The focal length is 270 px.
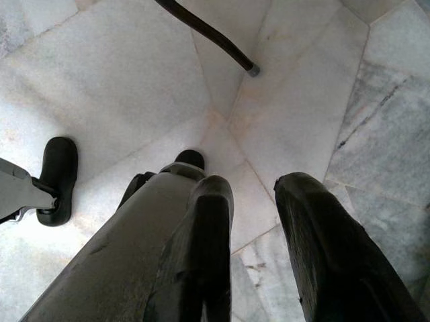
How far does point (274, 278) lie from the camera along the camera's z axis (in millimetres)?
649

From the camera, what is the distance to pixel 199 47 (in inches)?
23.68

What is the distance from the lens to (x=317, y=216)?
0.223 ft

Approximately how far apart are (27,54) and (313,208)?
72.4cm

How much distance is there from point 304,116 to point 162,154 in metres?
0.340

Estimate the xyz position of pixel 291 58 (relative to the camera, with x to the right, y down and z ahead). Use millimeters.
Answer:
(176, -227, 616)

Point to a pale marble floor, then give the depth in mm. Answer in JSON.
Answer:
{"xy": [121, 80], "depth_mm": 604}

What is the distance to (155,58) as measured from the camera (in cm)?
60.2

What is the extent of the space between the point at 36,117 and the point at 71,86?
0.103 meters

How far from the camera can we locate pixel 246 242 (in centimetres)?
64.0

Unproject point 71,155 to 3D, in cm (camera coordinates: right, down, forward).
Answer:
(-31.9, -0.3, 59.9)

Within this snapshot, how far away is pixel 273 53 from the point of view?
612 millimetres

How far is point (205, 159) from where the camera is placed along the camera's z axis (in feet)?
2.050

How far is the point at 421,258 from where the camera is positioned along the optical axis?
67.0cm

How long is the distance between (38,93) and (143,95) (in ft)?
0.748
